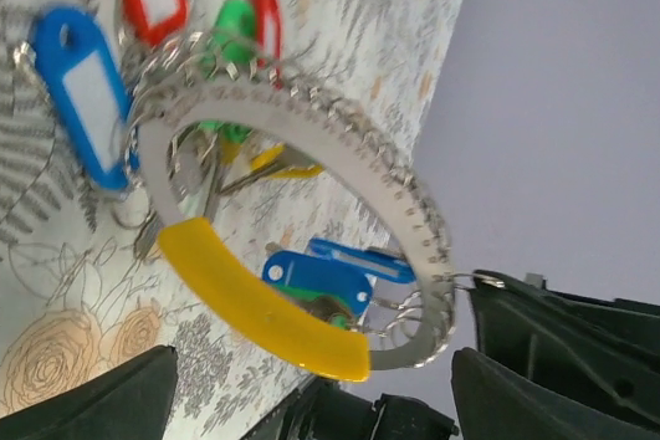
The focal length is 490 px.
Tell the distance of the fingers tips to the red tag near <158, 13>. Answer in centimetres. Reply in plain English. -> The distance from the fingertips to the red tag near <158, 13> is 10.7 cm.
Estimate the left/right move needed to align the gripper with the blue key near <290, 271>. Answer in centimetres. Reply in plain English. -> The arm's lateral step to align the jaws with the blue key near <290, 271> is 1.0 cm to the left.
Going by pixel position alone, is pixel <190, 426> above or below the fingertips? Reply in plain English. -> Pixel <190, 426> appears below the fingertips in the photo.
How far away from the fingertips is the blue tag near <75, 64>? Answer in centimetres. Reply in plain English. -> The blue tag near <75, 64> lies roughly 9.9 cm from the fingertips.
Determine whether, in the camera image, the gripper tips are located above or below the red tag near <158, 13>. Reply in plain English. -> The gripper tips appear below the red tag near <158, 13> in the camera image.
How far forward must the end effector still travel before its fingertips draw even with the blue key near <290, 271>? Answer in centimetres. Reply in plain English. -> The approach depth from the fingertips to the blue key near <290, 271> is about 5.6 cm.
